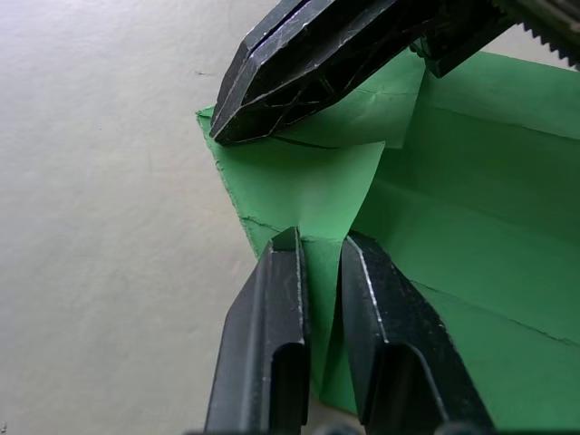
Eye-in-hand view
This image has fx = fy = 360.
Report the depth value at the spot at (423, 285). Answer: roughly 9.6 cm
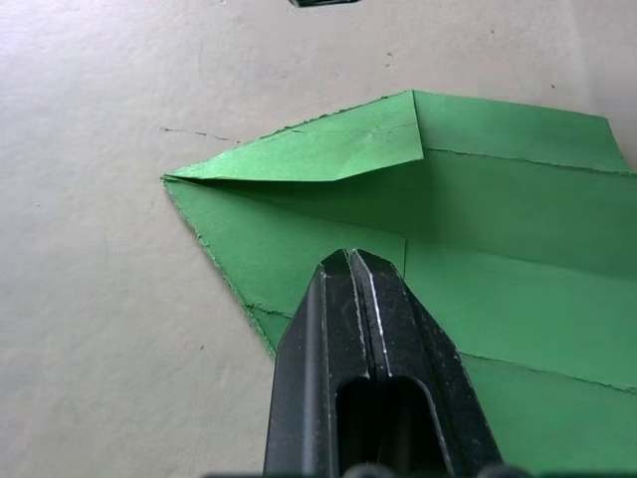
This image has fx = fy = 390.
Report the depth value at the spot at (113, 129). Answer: roughly 11.9 cm
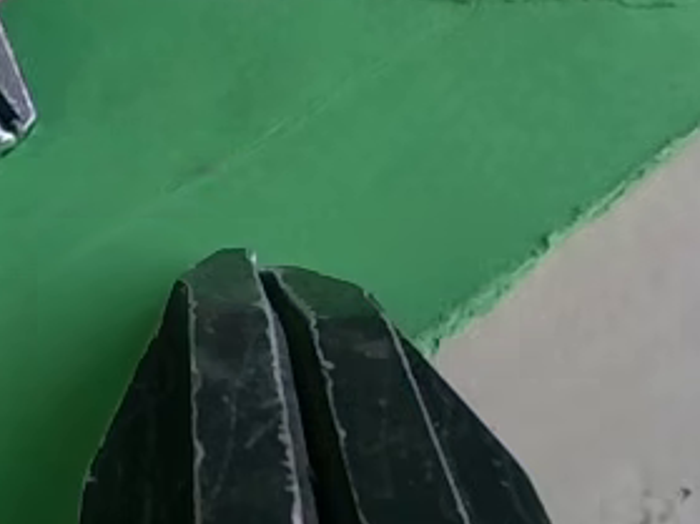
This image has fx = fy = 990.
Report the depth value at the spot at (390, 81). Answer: roughly 11.6 cm
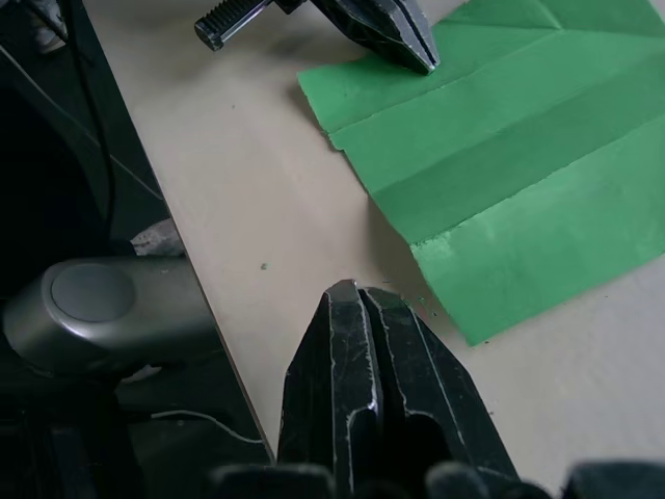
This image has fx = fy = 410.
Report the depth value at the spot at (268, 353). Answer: roughly 14.0 cm
